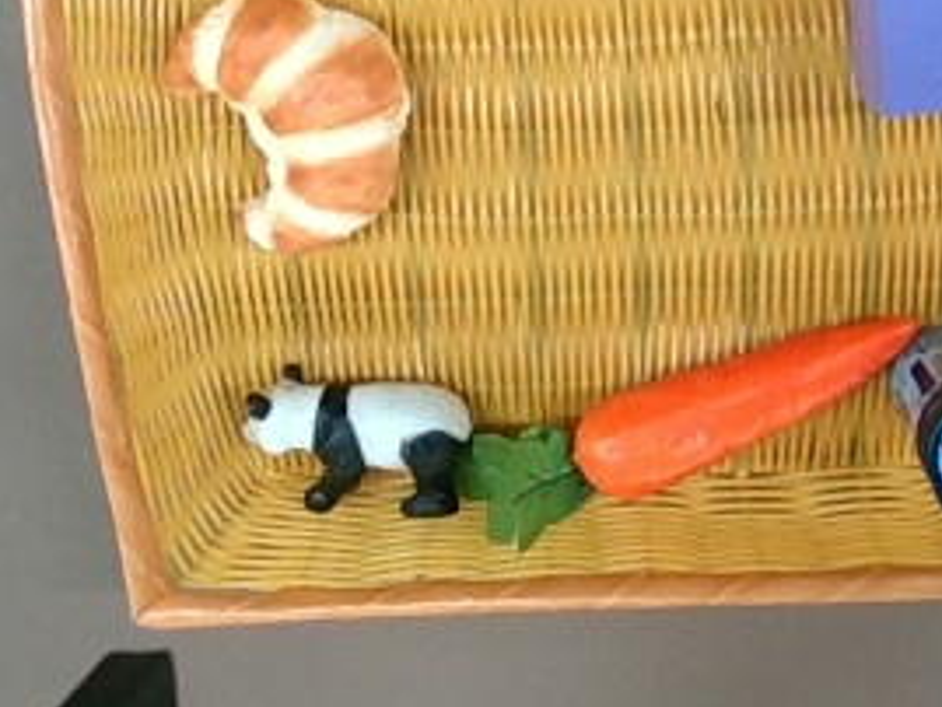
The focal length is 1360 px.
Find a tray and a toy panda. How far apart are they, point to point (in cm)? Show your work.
Tray: pixel (653, 180), depth: about 54.3 cm
Toy panda: pixel (355, 425), depth: about 53.1 cm
Offset in the image plane: about 15.1 cm
Depth offset = 54.3 - 53.1 = 1.2 cm
Distance = sqrt(offset in the image plane^2 + depth offset^2) = sqrt(15.1^2 + 1.2^2) = 15.1 cm
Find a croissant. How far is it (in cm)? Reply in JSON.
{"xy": [309, 75], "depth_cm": 48.7}
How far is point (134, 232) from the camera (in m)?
0.51
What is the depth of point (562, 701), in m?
0.59
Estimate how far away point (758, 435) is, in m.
0.53
